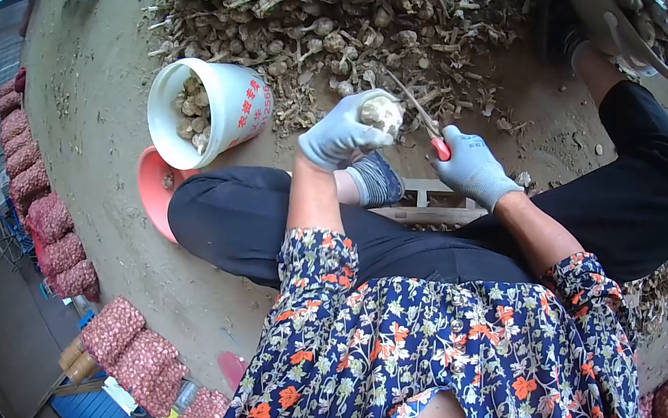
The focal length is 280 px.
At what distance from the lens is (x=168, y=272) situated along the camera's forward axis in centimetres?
127.8

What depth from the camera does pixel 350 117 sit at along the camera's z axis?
1.074ft

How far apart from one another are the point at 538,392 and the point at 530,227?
0.188m

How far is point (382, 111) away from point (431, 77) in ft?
0.983

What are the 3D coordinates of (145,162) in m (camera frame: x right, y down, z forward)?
(-0.705, -0.195, 0.853)

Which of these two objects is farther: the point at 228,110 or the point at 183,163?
the point at 183,163

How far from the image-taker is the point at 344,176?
21.14 inches

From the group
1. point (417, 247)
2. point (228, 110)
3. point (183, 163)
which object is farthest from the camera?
point (183, 163)

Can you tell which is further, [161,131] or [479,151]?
[161,131]

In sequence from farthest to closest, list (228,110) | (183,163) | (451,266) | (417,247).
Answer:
(183,163)
(228,110)
(417,247)
(451,266)

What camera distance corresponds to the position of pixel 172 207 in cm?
38.9

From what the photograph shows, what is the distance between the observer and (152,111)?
55.0cm

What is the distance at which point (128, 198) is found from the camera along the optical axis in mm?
1168

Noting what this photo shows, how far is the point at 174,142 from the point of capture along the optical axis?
0.611 metres

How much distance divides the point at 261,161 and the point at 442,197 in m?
0.484

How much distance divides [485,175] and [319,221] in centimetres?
21.7

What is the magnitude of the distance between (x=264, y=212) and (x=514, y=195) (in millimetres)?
332

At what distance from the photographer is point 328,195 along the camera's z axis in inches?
14.27

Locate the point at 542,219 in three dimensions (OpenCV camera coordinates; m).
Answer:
(0.244, 0.005, 0.257)

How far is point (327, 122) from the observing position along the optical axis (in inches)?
13.24

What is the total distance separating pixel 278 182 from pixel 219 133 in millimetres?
185

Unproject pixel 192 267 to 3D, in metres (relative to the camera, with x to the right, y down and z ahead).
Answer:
(-0.665, 0.261, 1.153)

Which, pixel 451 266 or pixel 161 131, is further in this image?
pixel 161 131
